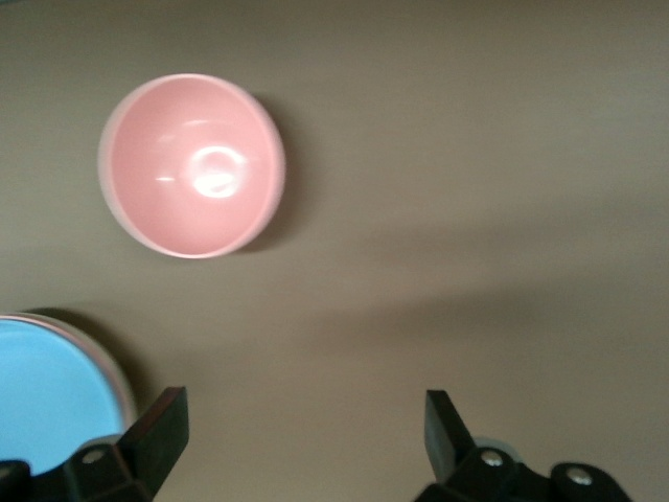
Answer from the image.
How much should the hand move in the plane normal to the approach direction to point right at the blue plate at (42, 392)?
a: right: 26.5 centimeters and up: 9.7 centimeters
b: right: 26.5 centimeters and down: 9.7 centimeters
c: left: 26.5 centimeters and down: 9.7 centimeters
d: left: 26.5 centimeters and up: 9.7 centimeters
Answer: c
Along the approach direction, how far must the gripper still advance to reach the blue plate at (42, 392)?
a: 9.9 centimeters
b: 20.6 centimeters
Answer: b
